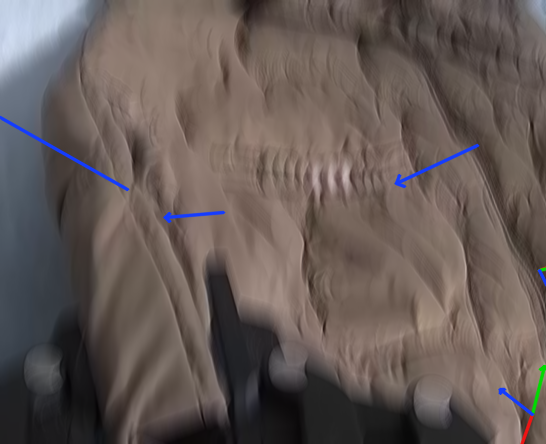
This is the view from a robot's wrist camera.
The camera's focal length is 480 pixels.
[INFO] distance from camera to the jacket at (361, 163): 25.1 centimetres.
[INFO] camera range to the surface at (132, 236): 10.0 centimetres.
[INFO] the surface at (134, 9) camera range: 27.6 centimetres.
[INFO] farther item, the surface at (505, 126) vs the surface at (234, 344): The surface at (505, 126).
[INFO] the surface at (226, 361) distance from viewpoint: 8.5 centimetres.
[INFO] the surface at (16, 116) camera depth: 25.7 centimetres.
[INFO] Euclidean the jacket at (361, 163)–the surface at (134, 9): 17.4 centimetres.
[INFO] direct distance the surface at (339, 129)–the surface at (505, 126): 16.2 centimetres.
